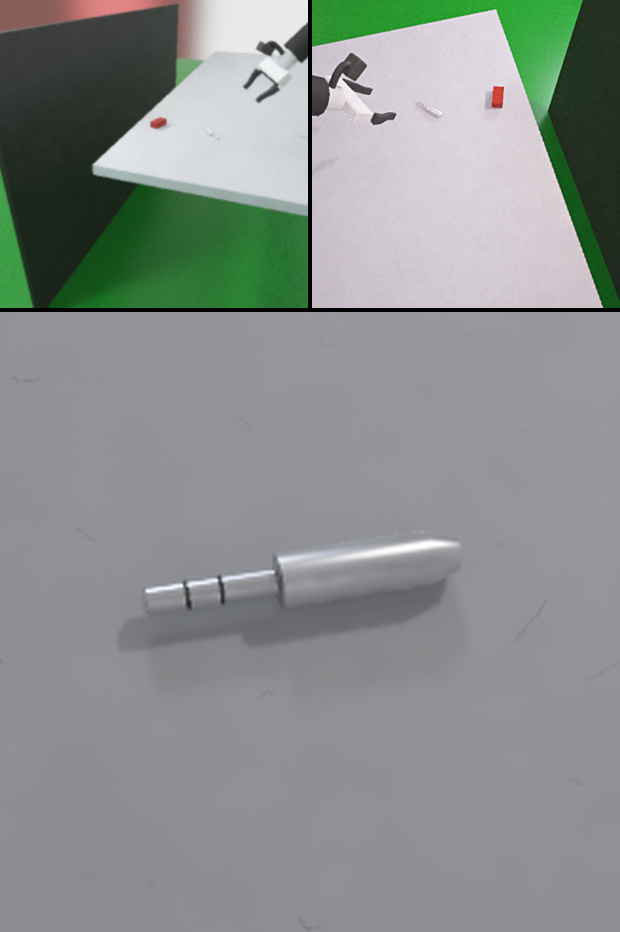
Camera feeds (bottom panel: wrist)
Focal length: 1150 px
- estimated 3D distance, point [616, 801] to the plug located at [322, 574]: 3.2 in
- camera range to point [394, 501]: 10.7 in
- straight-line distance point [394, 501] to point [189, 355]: 2.4 in
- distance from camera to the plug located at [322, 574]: 9.8 in
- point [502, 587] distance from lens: 10.5 in
